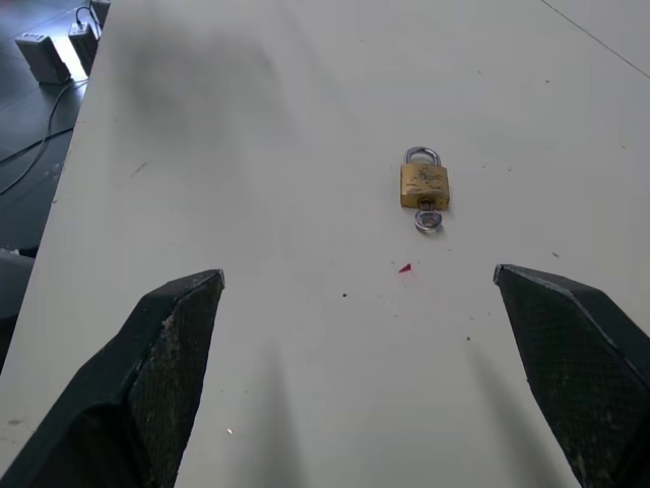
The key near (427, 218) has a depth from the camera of 0.202 metres.
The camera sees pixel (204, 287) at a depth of 0.090 metres.
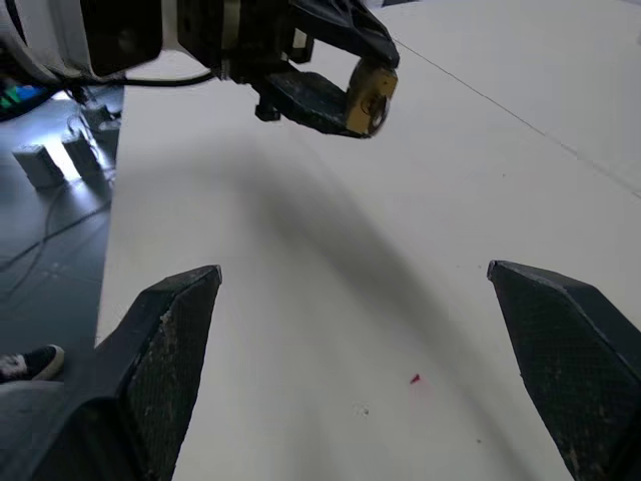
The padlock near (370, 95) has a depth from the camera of 0.139 metres.
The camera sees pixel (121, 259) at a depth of 0.305 metres.
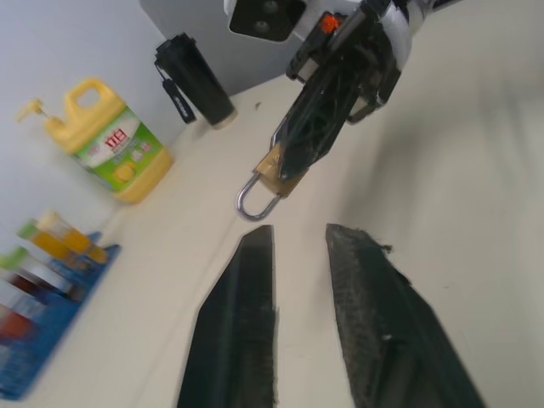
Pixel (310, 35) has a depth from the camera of 0.194 metres.
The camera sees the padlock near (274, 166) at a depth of 0.164 metres.
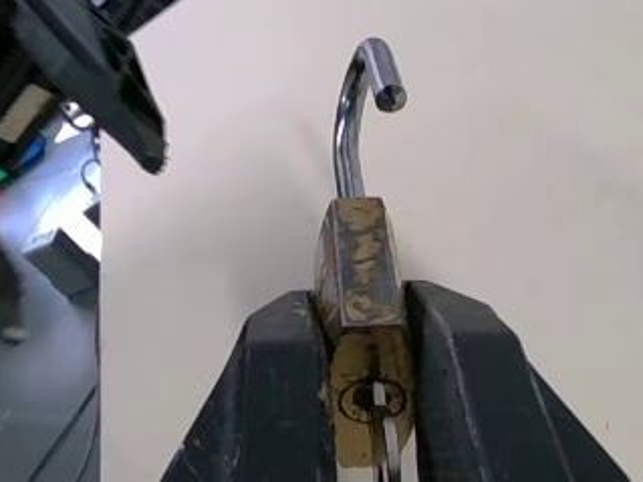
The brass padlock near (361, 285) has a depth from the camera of 0.094 metres.
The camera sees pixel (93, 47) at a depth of 0.189 metres.
